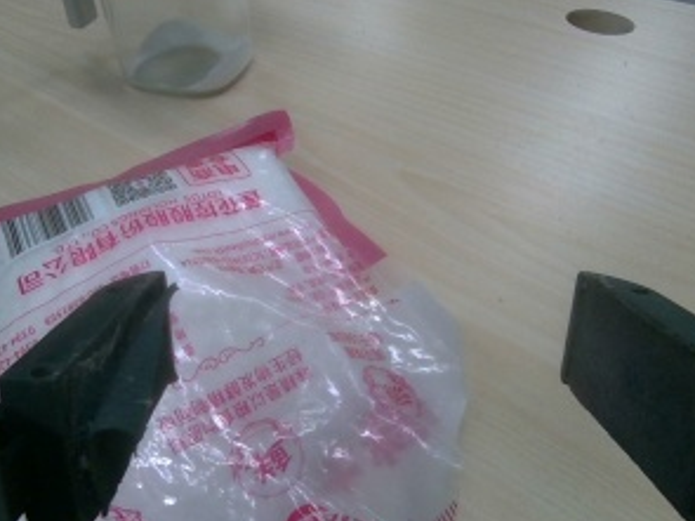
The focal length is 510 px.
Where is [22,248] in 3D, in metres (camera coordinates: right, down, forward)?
(-0.106, -0.004, 0.161)

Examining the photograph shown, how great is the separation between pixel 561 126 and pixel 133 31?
24.6cm

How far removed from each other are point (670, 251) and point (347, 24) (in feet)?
0.874

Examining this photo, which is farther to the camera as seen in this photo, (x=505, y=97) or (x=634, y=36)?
(x=634, y=36)

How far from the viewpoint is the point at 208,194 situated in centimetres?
17.7

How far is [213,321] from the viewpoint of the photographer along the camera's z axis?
0.493 feet

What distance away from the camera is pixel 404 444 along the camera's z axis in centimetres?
14.7

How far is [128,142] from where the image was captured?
0.272 meters

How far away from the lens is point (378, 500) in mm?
140

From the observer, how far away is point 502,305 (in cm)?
20.6

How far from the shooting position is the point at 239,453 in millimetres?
136

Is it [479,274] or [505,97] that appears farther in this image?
[505,97]

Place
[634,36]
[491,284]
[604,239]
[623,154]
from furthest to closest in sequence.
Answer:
[634,36]
[623,154]
[604,239]
[491,284]

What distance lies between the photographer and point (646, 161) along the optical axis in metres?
0.274

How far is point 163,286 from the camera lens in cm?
9.3

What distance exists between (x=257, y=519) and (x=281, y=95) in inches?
9.62

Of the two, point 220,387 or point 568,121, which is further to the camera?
point 568,121

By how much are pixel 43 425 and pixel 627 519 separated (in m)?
0.161

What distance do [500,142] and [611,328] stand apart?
210 mm

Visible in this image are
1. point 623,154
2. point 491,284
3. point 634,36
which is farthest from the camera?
point 634,36

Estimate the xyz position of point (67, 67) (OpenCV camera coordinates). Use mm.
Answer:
(-184, -127, 326)

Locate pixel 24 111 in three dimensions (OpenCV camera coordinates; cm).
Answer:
(-18.9, -8.7, 28.9)

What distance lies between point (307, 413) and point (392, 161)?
0.523 ft
